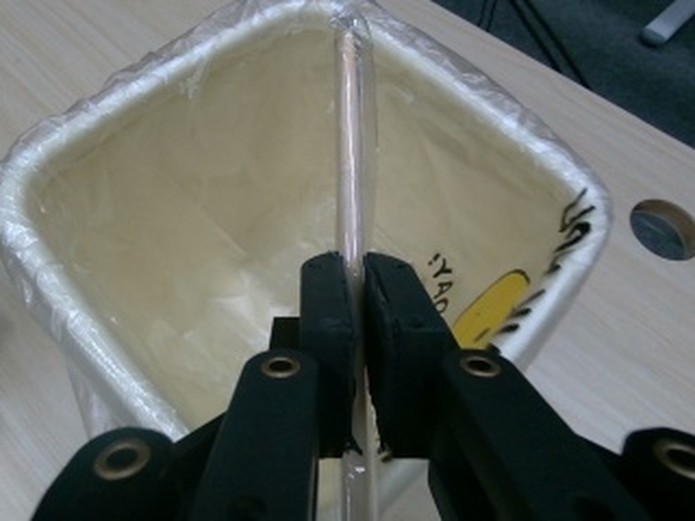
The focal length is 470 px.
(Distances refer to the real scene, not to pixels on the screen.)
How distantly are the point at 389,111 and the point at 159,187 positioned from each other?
0.350ft

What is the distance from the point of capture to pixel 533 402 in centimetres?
6.5

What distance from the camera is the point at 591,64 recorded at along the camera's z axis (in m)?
1.322

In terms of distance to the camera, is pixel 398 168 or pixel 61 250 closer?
pixel 61 250

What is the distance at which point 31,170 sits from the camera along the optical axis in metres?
0.145

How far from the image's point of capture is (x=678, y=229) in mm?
352

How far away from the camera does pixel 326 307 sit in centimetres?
8.3

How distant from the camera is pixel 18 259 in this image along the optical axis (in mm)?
131

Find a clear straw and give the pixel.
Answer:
(350, 140)

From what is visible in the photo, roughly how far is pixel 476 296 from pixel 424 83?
0.101 meters

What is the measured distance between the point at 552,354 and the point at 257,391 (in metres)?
0.269

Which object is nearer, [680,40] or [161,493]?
[161,493]

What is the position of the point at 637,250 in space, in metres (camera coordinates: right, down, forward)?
(0.195, -0.007, 0.333)

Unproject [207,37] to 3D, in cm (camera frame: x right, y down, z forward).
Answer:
(-5.4, -8.6, 17.7)

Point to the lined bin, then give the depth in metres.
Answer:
[57,294], 0.127 metres

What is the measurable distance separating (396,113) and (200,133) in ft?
0.281

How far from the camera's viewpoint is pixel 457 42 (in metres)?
0.410

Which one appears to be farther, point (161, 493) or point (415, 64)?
point (415, 64)

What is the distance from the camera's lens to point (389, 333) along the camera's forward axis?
0.079 metres
